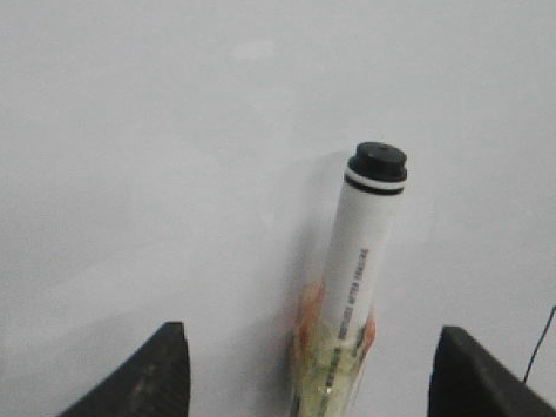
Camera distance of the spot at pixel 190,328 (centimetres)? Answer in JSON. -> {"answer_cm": 15.7}
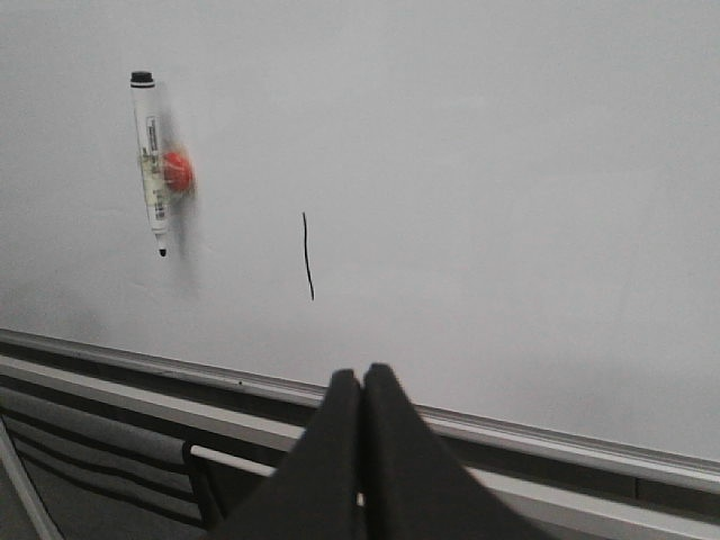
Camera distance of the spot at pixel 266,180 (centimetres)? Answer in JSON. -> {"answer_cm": 38.1}
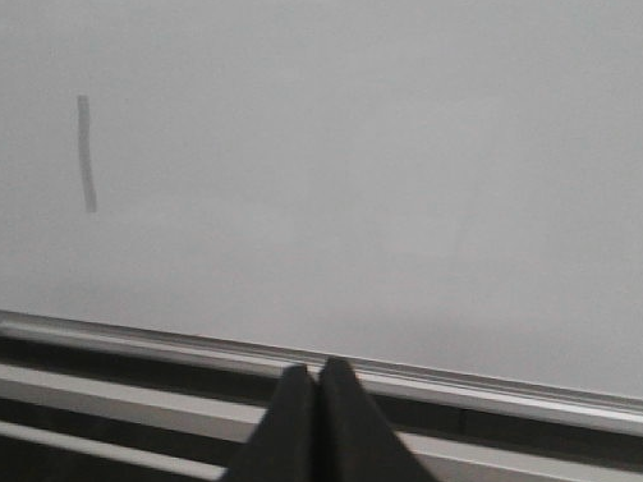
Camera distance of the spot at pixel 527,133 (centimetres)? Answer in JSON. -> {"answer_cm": 26.9}
